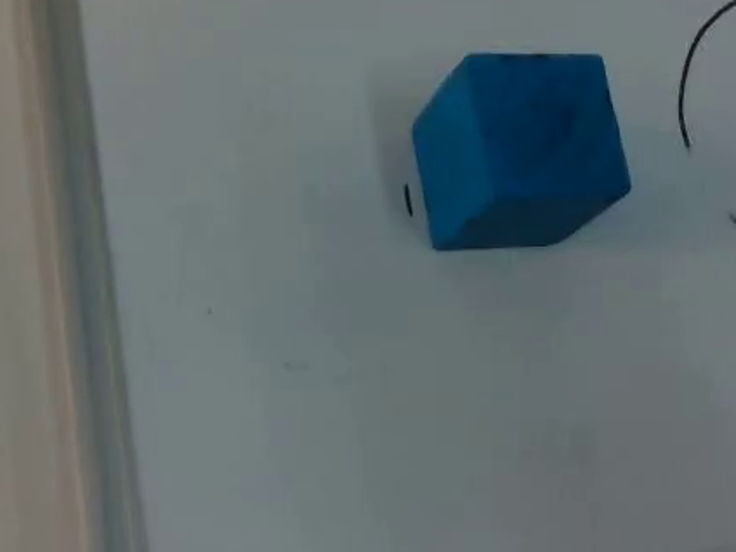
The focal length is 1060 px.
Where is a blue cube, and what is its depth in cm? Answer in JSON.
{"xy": [523, 150], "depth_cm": 33.0}
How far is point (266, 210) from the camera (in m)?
0.357
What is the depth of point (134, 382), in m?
0.327
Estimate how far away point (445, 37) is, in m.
0.399
